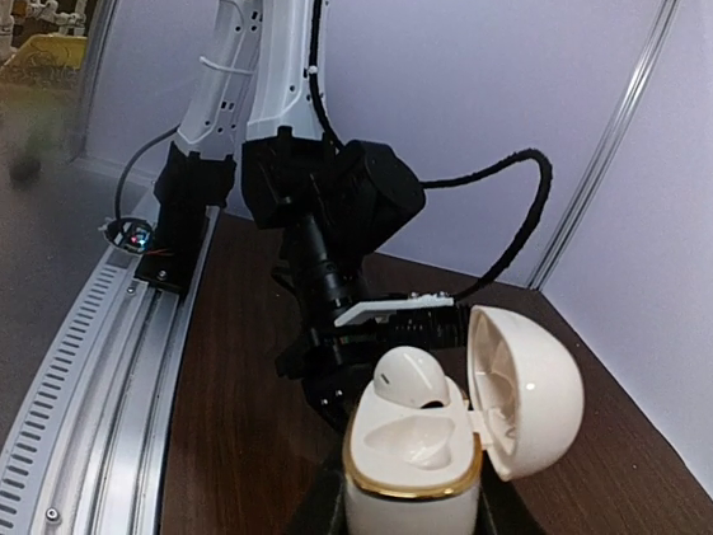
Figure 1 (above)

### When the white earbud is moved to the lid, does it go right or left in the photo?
Right.

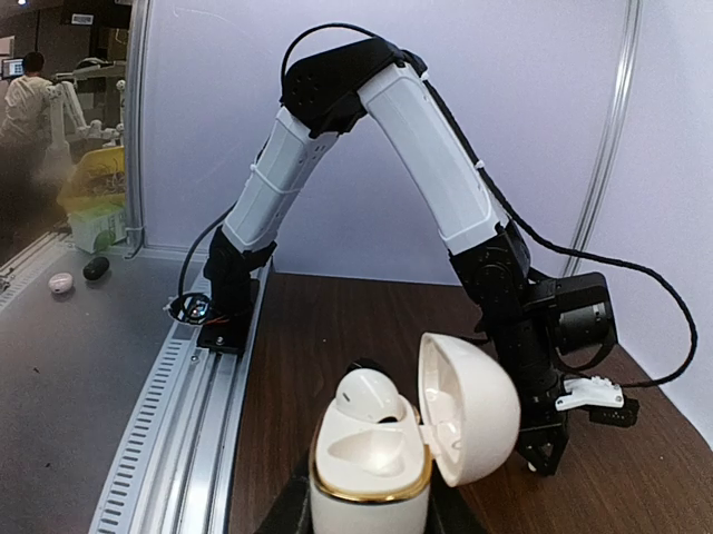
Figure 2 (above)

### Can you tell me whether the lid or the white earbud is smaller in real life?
The white earbud.

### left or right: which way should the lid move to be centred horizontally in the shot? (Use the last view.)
Left.

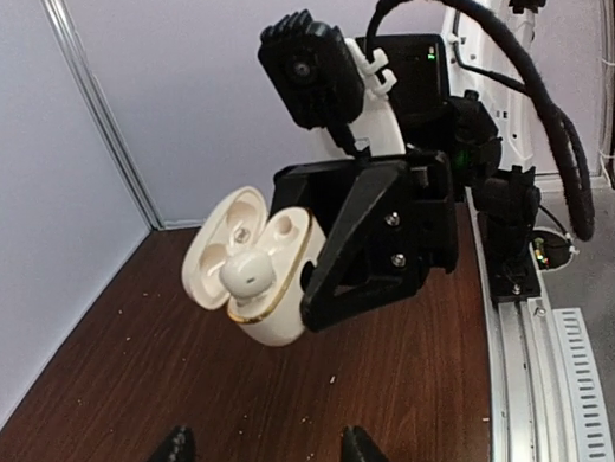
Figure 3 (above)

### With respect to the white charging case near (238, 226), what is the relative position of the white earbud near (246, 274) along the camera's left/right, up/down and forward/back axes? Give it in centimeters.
Right by 0.5 cm, then down by 1.6 cm, then back by 3.1 cm.

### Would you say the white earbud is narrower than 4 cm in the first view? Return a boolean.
True

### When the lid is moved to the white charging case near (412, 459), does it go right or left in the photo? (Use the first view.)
Left.

